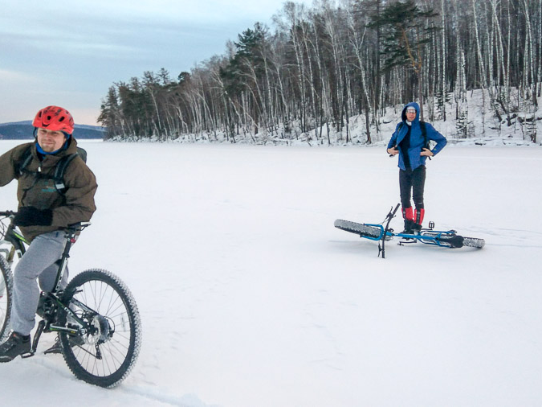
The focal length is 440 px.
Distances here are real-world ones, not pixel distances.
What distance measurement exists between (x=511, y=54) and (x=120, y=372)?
47.0 m

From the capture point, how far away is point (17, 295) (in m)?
2.62

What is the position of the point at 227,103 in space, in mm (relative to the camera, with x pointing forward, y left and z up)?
(54853, 5372, 12377)

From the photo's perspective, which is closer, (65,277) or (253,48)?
(65,277)

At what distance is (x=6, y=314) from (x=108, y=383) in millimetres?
959

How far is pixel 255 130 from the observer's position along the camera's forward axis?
46.8 meters

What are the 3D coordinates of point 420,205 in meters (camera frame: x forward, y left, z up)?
(6.45, -2.14, -0.03)

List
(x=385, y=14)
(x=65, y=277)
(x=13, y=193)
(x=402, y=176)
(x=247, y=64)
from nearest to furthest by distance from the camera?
(x=65, y=277)
(x=402, y=176)
(x=13, y=193)
(x=385, y=14)
(x=247, y=64)

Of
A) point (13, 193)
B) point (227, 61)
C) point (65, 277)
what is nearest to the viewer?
point (65, 277)

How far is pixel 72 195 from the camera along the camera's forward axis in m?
2.68

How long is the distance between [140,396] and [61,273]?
91cm

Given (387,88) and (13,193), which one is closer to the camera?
(13,193)

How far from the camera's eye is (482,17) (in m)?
40.7

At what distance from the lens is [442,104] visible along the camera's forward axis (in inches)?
1339

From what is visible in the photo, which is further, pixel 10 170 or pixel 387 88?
pixel 387 88

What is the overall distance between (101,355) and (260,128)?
161 ft

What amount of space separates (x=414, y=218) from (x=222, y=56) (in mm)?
57469

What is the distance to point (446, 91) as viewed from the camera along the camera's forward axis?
36.8 metres

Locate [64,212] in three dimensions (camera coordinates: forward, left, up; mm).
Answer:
(2618, 1232, -54)

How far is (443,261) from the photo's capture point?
223 inches

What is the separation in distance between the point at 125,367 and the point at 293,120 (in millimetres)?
45829

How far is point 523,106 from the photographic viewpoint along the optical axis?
2914cm

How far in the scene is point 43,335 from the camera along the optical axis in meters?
3.47
